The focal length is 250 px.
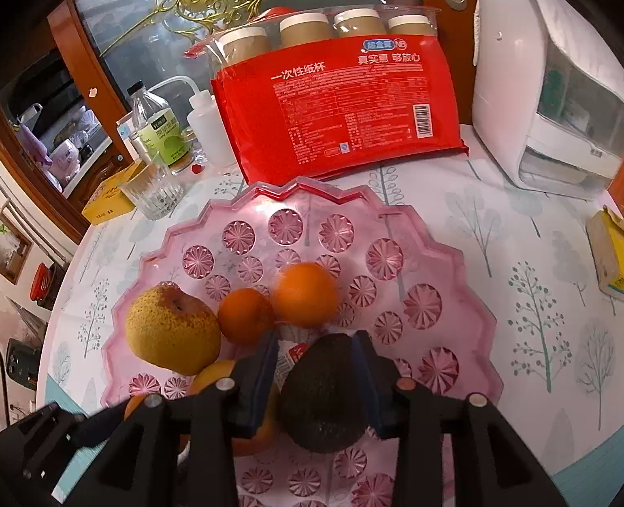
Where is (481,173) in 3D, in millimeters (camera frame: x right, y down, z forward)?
(222, -110, 259)

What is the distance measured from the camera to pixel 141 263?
18.4 cm

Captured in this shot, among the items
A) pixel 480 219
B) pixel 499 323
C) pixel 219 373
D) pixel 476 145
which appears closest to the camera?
pixel 219 373

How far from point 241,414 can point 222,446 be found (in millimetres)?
17

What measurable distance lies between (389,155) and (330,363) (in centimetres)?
23.3

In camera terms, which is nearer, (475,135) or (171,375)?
(171,375)

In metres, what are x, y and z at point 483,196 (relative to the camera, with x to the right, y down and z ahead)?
(0.203, -0.072, 0.239)

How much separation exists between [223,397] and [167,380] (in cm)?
14.3

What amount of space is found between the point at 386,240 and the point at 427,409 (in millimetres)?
125

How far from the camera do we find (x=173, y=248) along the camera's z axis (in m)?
0.20

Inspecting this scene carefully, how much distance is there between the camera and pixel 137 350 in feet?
0.41

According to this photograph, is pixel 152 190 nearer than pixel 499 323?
No

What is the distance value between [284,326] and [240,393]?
12.7cm

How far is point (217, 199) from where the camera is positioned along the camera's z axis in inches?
12.71

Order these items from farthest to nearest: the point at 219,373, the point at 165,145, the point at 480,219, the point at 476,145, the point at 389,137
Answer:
the point at 165,145 → the point at 476,145 → the point at 389,137 → the point at 480,219 → the point at 219,373

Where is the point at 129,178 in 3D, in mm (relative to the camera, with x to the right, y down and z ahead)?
(-348, -152, 365)

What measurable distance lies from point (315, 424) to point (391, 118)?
0.29 metres

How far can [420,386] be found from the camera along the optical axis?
0.239 ft

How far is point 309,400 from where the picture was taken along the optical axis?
0.12 m

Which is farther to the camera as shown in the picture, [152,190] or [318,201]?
[152,190]

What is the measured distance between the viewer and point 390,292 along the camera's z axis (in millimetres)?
167

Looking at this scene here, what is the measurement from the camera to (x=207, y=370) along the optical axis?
0.13m

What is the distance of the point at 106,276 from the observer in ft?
0.97
